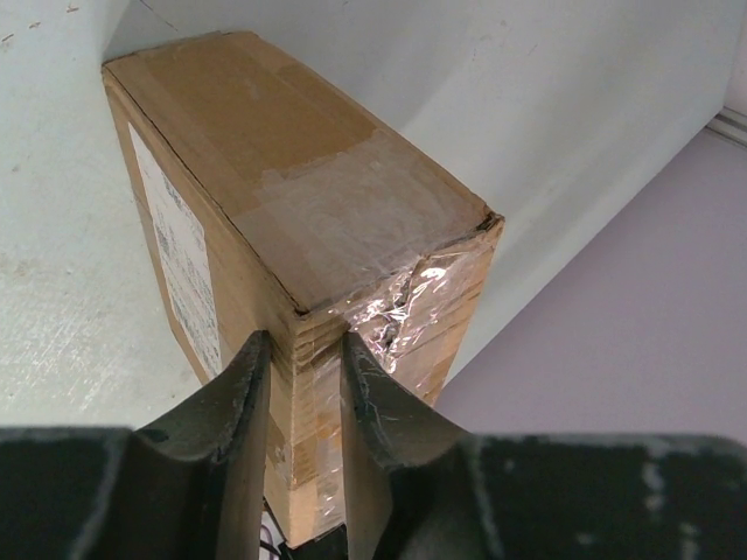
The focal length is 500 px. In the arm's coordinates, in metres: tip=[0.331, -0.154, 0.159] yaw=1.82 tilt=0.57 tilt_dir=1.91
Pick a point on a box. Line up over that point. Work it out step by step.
Box: at (321, 236)
Where the gripper would land: (304, 340)
Error right in the image ≈ 0.014 m
Error up in the image ≈ 0.026 m
Image right, in the arm's axes = (cos(yaw), sin(yaw)) = (cos(1.82), sin(1.82)) = (-0.247, 0.969)
Image up, in the arm's axes = (-sin(yaw), cos(yaw)) = (-0.969, -0.247)
Move = error right · image right + error up · image up = 0.014 · (-0.247, 0.969) + 0.026 · (-0.969, -0.247) = (-0.029, 0.007) m
New position = tip + move = (0.331, -0.154) + (-0.029, 0.007) = (0.302, -0.147) m
Distance to move = √((-0.029)² + 0.007²) = 0.030 m
Lined up already (within 0.02 m)? 0.030 ≥ 0.02, so no
